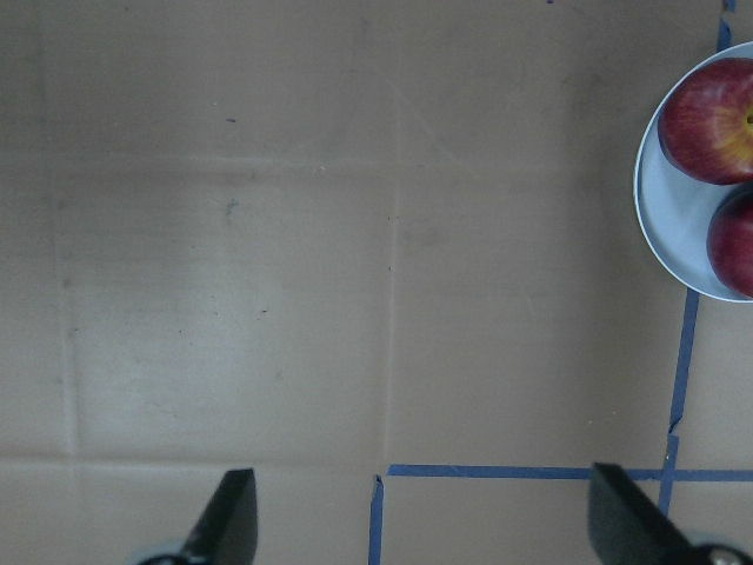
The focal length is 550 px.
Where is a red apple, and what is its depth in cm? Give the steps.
Pixel: (707, 114)
Edge pixels: (705, 66), (705, 181)
Size in the image = 181 - 66 = 115 px
Actual size ≈ 7.2 cm
Distance = focal length · actual size / size in the image = 550 · 7.2 / 115 = 34.4 cm
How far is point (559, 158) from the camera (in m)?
0.402
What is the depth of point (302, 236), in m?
0.410
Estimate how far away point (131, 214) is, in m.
0.405
